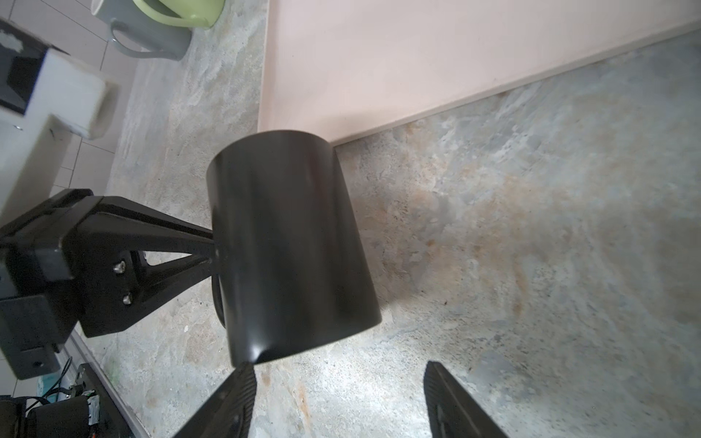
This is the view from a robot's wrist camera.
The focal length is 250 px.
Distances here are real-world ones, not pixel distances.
(1) Q: distance between the spot at pixel column 211, row 79 and the spot at pixel column 352, row 325? Round it.
Solution: 40 cm
(2) Depth of the spot at pixel column 402, row 162 from the viewer? Round it.
Solution: 18 cm
(3) Which one is more distant from the lens: the spot at pixel column 50, row 151 or the spot at pixel column 211, row 79?
Solution: The spot at pixel column 211, row 79
(4) how far between the spot at pixel column 553, row 31 and the spot at pixel column 544, row 195
Round it.
Solution: 9 cm
(5) Camera-to-spot at pixel column 553, row 31 range? Round it.
Solution: 14 cm
(6) Give me the range from the camera to the spot at pixel column 352, row 325. Round it.
Solution: 12 cm
(7) If you measured straight from the spot at pixel column 50, row 151 to the spot at pixel column 402, row 162 with a ruler, what would you get? Round it.
Solution: 21 cm
(8) How far away from the viewer does the spot at pixel column 544, row 195 sit? Round it.
Solution: 13 cm
